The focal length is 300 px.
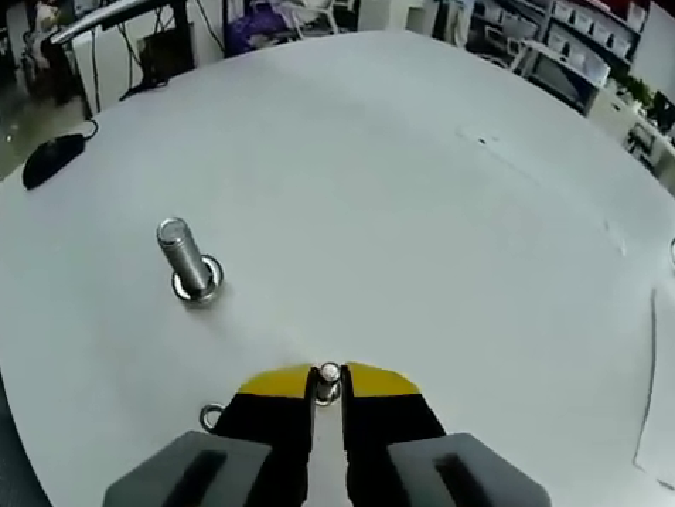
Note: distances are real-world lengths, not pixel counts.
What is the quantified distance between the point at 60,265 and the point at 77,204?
0.082m

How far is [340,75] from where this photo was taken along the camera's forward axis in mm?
439

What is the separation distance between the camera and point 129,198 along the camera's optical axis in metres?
0.237

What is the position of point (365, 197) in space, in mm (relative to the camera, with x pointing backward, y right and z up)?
(-264, 26, 50)

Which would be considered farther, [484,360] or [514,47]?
[514,47]

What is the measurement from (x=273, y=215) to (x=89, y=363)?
0.189 meters

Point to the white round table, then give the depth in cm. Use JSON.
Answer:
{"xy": [409, 179], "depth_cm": 28.7}

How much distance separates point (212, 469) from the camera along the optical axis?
0.149 ft

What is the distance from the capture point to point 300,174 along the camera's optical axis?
0.901 ft

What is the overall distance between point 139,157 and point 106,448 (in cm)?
29.7

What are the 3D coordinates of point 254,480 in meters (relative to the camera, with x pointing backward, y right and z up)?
(-0.045, -0.015, -0.045)

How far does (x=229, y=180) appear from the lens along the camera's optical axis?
26.1 centimetres

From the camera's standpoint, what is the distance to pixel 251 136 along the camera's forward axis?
30.7cm

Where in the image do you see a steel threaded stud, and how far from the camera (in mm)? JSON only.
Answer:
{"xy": [188, 262], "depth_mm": 150}

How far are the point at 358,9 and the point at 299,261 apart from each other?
12.465 ft

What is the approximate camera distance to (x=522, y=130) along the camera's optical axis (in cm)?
41.0

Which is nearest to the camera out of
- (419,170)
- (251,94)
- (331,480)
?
(331,480)

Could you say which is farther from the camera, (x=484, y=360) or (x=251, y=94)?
(x=251, y=94)

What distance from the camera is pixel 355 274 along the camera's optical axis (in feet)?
0.709

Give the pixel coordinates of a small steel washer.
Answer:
(211, 417)
